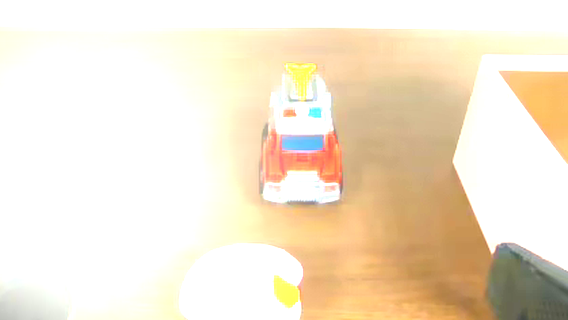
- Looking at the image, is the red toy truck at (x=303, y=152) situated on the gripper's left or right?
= right
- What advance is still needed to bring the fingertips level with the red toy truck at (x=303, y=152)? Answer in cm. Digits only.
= 20.7
